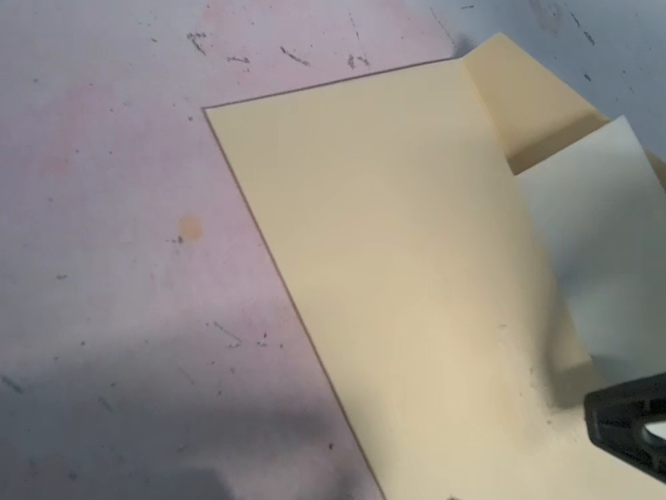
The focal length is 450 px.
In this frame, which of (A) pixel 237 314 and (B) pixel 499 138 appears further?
(B) pixel 499 138

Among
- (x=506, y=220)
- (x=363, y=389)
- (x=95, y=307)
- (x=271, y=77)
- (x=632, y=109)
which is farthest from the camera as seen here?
(x=632, y=109)

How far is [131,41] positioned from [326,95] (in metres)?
0.058

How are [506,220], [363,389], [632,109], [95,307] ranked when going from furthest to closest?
[632,109]
[506,220]
[363,389]
[95,307]

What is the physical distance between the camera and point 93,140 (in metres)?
0.113

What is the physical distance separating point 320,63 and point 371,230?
0.189ft

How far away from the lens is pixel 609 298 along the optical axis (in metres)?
0.161

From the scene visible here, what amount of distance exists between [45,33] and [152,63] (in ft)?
0.081

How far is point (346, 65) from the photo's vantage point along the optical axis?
15.9 centimetres

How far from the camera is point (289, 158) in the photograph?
0.136 meters

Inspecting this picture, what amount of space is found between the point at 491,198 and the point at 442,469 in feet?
0.305

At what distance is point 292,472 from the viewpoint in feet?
0.351

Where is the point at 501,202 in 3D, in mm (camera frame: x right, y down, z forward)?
(65, -16, 171)

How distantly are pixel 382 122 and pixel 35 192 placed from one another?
104 mm

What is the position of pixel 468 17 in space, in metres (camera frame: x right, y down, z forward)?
(0.062, -0.098, 0.205)

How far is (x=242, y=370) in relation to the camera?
11.0cm

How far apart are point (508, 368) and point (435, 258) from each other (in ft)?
0.138

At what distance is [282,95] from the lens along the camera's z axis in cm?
14.2

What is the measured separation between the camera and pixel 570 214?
0.168 metres

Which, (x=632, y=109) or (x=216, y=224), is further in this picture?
(x=632, y=109)

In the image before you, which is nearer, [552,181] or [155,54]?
[155,54]

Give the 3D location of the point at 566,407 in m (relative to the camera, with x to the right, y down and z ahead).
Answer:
(0.082, 0.052, 0.153)

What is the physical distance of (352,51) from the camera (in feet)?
0.536
